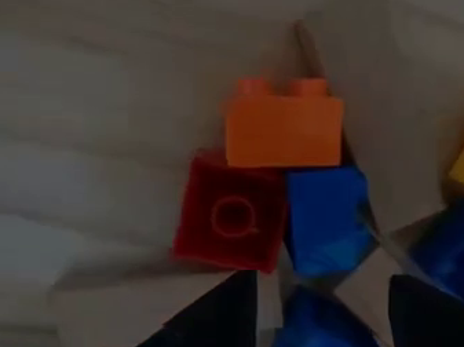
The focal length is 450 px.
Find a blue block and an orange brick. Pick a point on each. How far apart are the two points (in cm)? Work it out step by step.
Blue block: at (329, 236), depth ≈ 13.6 cm
Orange brick: at (284, 127), depth ≈ 12.4 cm
Offset across the image ≈ 3.4 cm
Depth offset = 13.6 - 12.4 = 1.2 cm
Distance = √(offset across the image² + depth offset²) = √(3.4² + 1.2²) = 3.6 cm
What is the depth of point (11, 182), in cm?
14.8
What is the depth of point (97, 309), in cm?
15.3
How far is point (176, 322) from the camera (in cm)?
7.6
